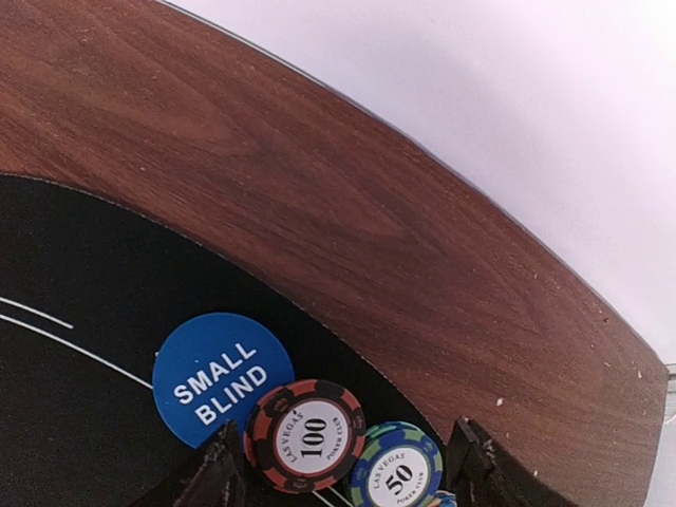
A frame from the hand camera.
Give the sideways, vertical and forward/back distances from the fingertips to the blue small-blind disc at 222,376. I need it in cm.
left by 4.1 cm; up by 0.6 cm; forward by 2.0 cm
